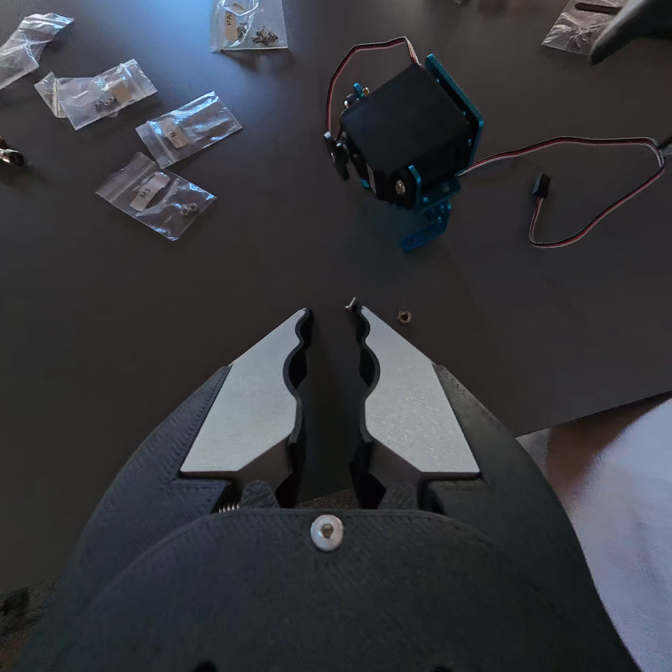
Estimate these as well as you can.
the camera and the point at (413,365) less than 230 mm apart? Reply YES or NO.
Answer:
YES
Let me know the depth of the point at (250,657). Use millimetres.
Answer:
38 mm
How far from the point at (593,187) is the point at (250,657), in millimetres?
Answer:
250 mm
